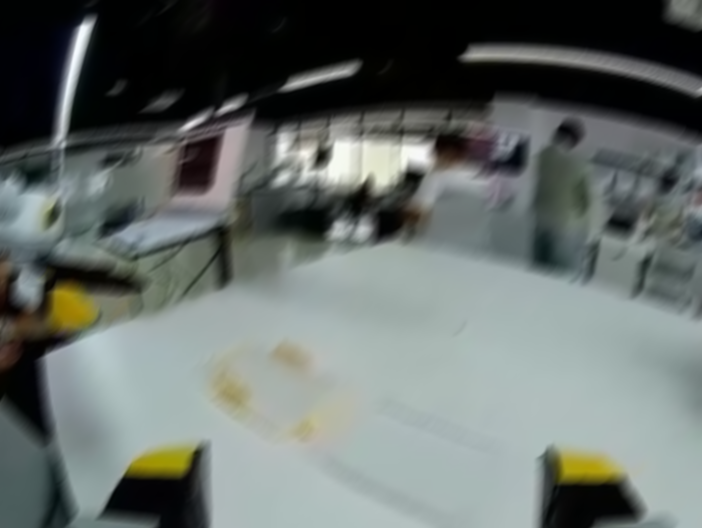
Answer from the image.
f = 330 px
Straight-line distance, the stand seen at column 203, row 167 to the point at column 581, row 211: 246.7 centimeters.
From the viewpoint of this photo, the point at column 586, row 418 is 29.8 centimeters away.
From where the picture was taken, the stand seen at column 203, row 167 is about 79.7 centimeters away.
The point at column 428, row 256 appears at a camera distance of 106.1 centimeters.
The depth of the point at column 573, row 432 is 28.0 centimeters.
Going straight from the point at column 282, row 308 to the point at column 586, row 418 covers 53.2 centimeters.
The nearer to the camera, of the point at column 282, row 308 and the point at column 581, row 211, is the point at column 282, row 308.
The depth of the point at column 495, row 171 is 310.7 centimeters.
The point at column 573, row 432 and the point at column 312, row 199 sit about 559.3 centimeters from each other.
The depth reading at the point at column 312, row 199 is 564.2 centimeters.
